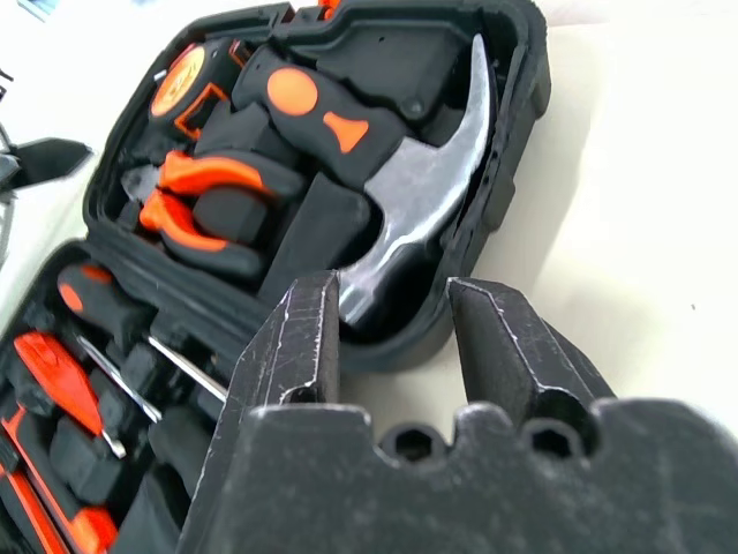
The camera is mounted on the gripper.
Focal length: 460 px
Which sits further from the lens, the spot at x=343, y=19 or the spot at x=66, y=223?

The spot at x=66, y=223 is deeper.

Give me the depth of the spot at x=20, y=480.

21 cm, roughly.

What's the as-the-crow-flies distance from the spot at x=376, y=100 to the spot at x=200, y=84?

Approximately 11 cm.

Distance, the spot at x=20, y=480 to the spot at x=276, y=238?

They're about 17 cm apart.

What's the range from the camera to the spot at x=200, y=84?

The depth is 23 cm.

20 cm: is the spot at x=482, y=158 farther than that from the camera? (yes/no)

no

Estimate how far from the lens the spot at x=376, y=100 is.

17 cm or so.

